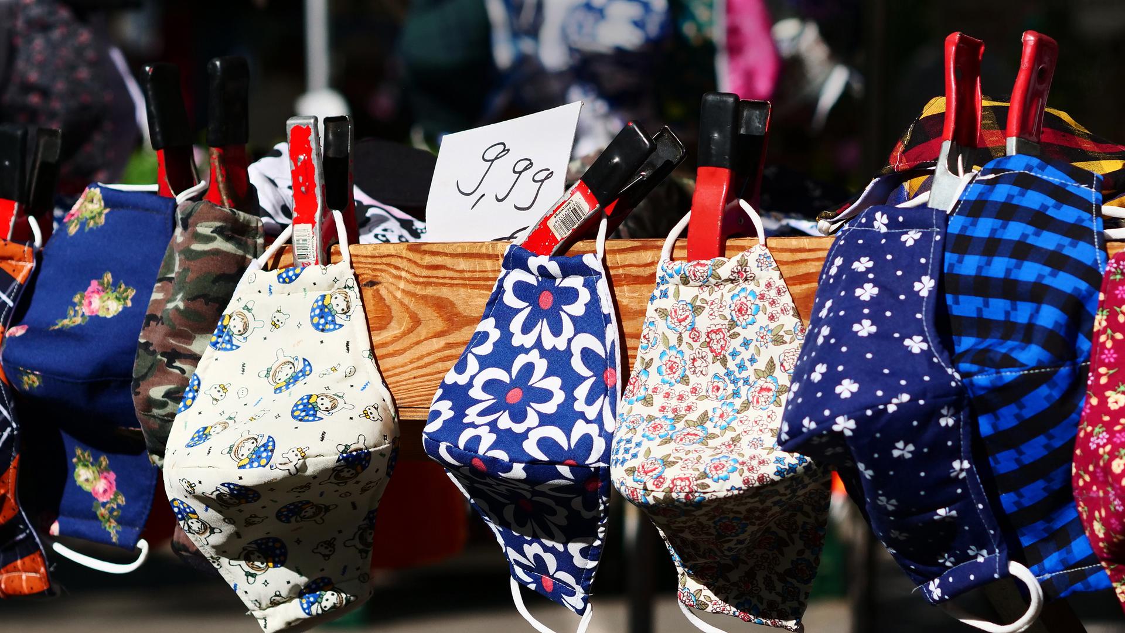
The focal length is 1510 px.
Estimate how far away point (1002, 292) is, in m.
0.67
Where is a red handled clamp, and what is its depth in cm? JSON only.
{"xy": [957, 117], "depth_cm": 70.7}
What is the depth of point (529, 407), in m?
0.76
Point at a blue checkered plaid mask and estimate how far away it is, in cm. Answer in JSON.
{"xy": [1028, 345], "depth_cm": 65.5}
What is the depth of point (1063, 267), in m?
0.66
